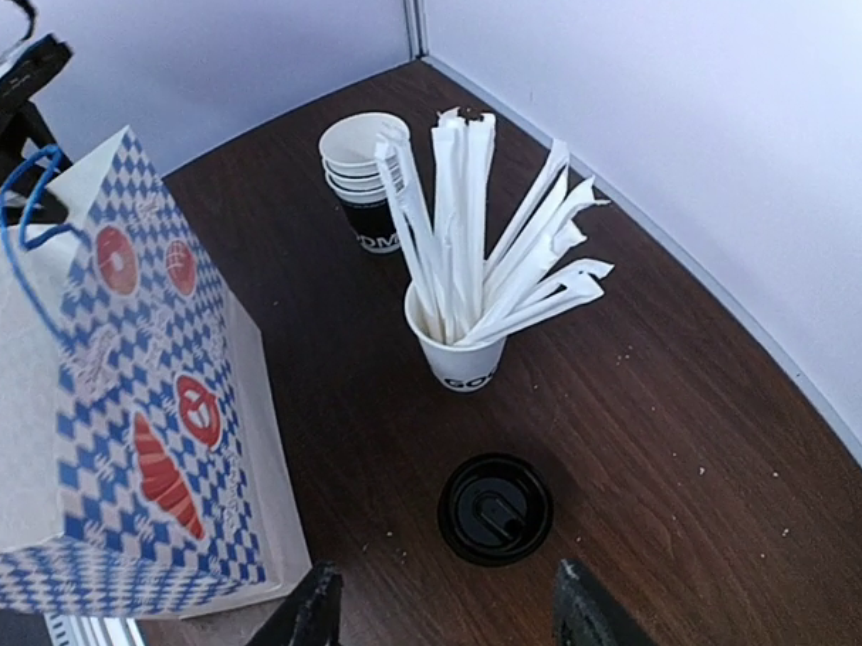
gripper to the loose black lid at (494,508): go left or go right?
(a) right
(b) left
(a) right
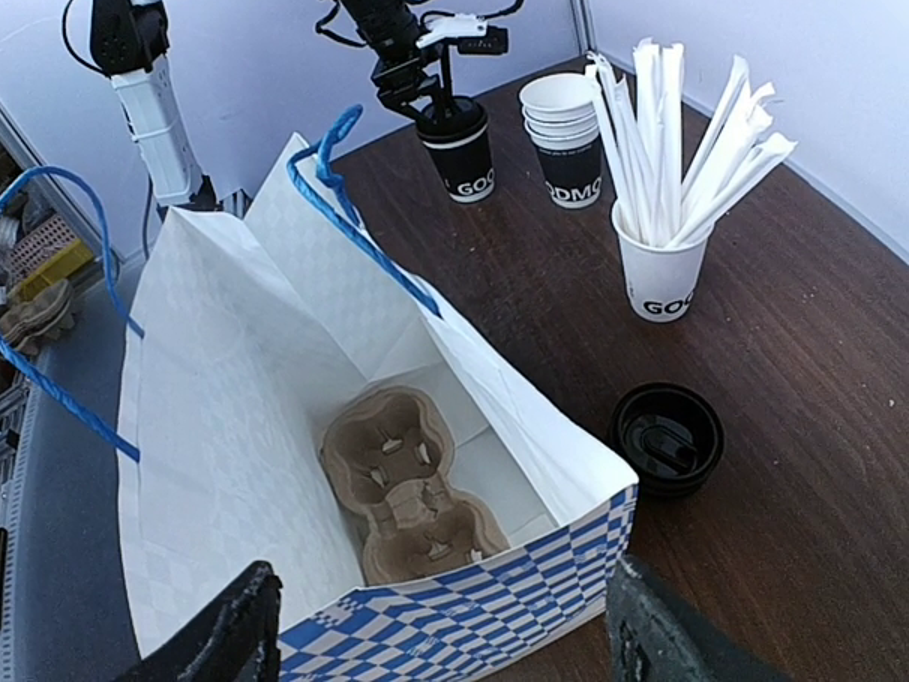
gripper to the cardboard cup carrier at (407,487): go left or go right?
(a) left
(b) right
(a) left
